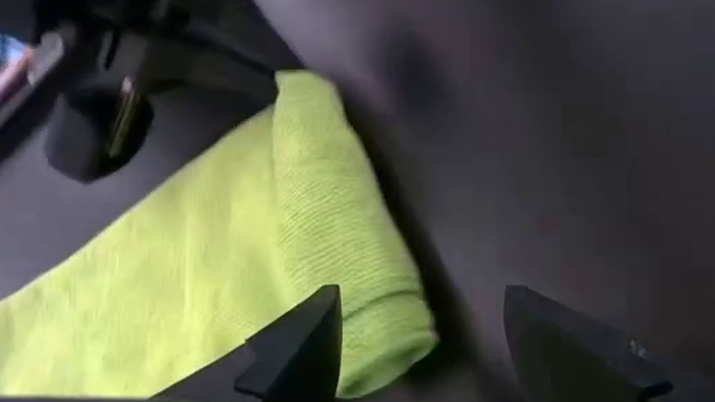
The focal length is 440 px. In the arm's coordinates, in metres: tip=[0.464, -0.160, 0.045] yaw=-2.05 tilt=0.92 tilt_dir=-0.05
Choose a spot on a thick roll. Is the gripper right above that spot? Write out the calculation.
Thick roll: pixel (347, 243)
Going straight down, the gripper lands at: (483, 342)
Offset right in the picture ≈ -0.038 m
Offset up in the picture ≈ 0.034 m
Picture right, in the arm's axes = (cos(yaw), sin(yaw)) = (cos(-2.05), sin(-2.05)) = (-0.461, -0.887)
Picture up, in the arm's axes = (-sin(yaw), cos(yaw)) = (0.887, -0.461)
Move = offset right × picture right + offset up × picture up = -0.038 × (-0.461, -0.887) + 0.034 × (0.887, -0.461) = (0.048, 0.018) m
Target = tip + move = (0.464, -0.160) + (0.048, 0.018) = (0.512, -0.142) m
Distance to move = √(0.048² + 0.018²) = 0.051 m
Lined up (within 0.02 m)? 0.051 ≥ 0.02, so no
